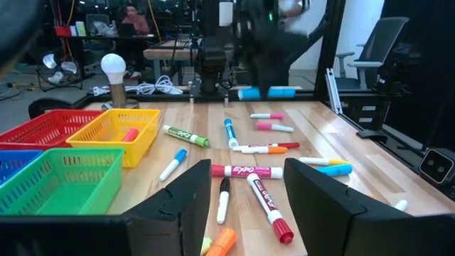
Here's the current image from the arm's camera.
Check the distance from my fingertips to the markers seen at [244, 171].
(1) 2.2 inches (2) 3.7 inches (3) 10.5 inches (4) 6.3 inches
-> 3
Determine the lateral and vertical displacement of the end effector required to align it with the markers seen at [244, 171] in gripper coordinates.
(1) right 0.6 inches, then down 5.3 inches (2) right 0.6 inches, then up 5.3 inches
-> 1
